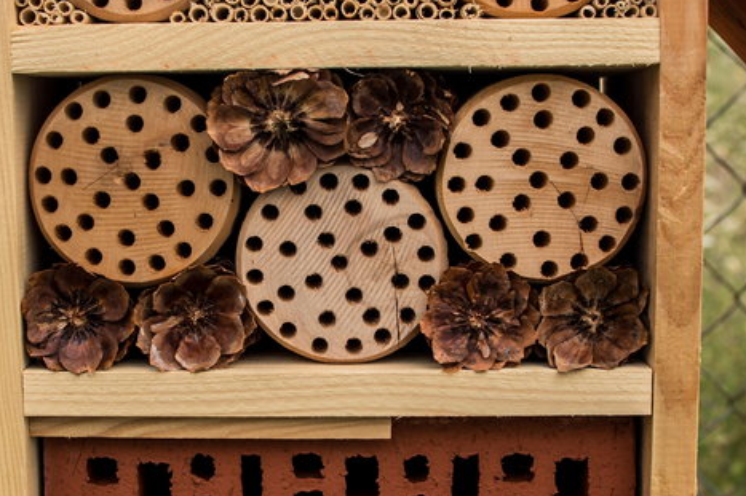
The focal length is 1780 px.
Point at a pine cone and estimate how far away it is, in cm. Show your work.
Location: (278, 126)
Edge pixels: (210, 134), (347, 114)
Apparent size = √((347 - 210)² + (134 - 114)²) = 138 px
True size ≈ 5.5 cm
Distance = focal length · true size / apparent size = 1780 · 5.5 / 138 = 70.9 cm
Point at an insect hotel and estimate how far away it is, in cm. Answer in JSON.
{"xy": [333, 310], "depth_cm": 73.2}
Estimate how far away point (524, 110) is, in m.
0.719
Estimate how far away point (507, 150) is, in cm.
71.9
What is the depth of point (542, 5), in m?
0.708
